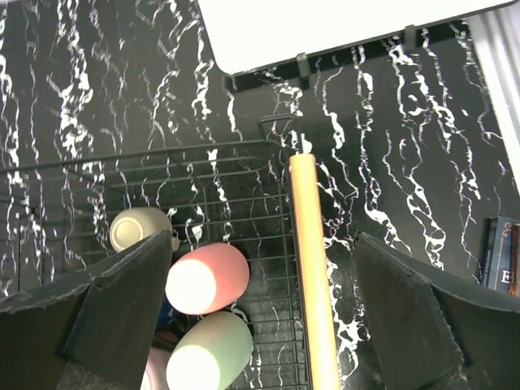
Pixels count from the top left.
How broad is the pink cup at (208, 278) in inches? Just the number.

2.6

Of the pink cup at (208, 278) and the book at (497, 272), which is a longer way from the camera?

book

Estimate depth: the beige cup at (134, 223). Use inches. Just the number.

14.7

